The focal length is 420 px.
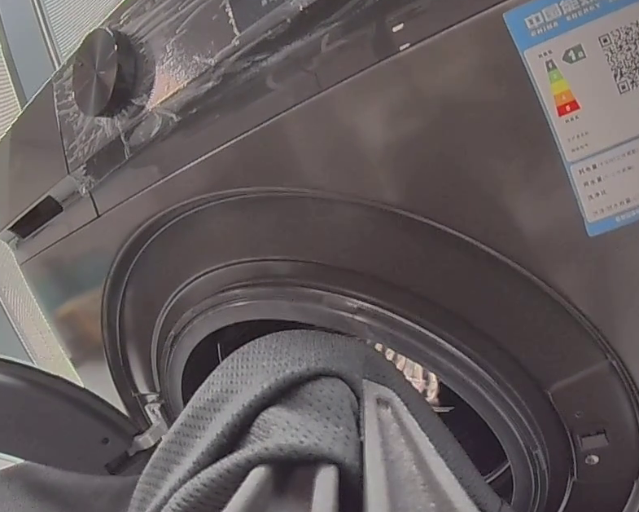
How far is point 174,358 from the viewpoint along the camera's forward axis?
35.8 centimetres

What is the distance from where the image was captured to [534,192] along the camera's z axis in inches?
7.03

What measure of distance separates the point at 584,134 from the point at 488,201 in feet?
0.175

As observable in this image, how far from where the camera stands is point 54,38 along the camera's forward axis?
1209 millimetres

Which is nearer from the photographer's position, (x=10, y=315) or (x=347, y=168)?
(x=347, y=168)

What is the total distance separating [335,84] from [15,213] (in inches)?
13.97

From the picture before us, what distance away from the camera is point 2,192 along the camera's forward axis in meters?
0.374

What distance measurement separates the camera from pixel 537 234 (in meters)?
0.187

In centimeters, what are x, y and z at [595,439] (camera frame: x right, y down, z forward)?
(16.7, 12.1, 23.0)

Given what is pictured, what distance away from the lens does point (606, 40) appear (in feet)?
0.447

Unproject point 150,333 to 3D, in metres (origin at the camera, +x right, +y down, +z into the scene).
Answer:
(-0.148, 0.072, 0.367)

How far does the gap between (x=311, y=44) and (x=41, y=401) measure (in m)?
0.390

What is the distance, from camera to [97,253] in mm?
336

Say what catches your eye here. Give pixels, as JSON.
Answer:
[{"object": "fabric", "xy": [241, 452]}]

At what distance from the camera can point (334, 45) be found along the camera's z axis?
0.598 ft

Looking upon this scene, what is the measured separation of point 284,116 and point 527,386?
0.209 m

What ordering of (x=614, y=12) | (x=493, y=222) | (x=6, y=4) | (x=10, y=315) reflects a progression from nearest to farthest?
(x=614, y=12) → (x=493, y=222) → (x=6, y=4) → (x=10, y=315)

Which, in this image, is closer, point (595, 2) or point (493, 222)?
point (595, 2)
